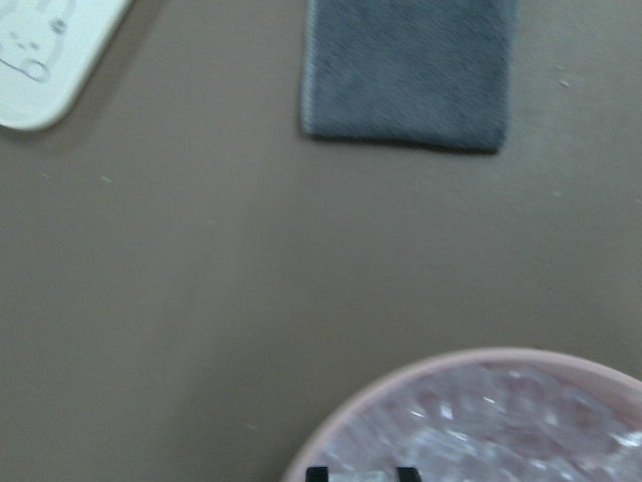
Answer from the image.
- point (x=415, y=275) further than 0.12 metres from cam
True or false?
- true
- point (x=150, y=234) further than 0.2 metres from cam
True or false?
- true
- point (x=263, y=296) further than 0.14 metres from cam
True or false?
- true
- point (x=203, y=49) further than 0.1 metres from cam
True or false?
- true
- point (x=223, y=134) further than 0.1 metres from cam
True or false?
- true
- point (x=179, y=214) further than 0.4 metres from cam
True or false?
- false
